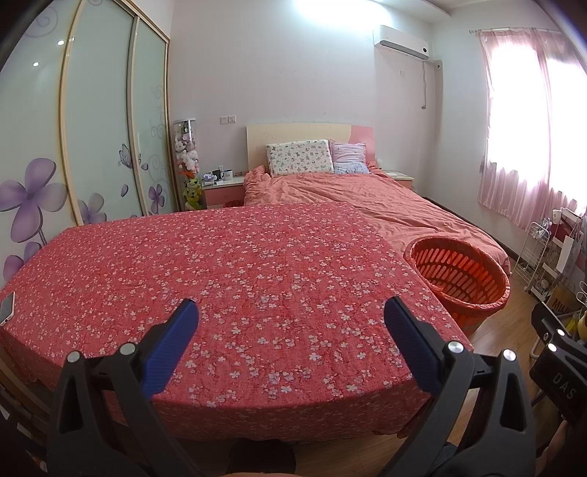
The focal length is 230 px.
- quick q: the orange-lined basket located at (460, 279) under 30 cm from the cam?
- No
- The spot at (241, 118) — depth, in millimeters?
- 2094 mm
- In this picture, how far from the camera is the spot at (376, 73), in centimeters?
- 205.7 cm
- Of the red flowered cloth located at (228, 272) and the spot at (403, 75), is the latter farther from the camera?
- Yes
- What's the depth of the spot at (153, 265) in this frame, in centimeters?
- 39.2 cm
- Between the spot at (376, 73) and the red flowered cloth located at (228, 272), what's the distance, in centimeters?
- 290.0 cm
